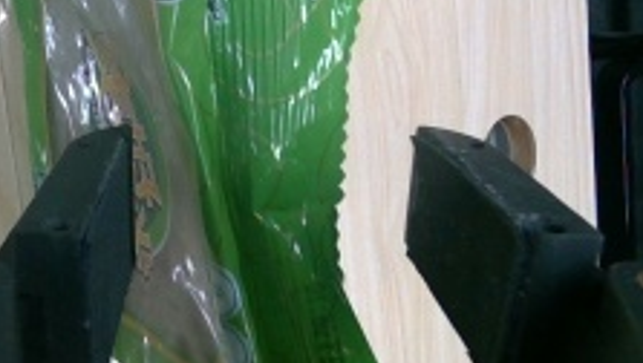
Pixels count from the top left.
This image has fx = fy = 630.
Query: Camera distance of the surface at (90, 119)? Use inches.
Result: 5.3 in
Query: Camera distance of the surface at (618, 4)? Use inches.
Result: 61.4 in
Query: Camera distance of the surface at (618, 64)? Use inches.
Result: 35.3 in
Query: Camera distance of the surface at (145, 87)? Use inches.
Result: 3.4 in
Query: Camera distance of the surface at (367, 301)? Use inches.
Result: 12.2 in
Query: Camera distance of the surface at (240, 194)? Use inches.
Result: 3.4 in
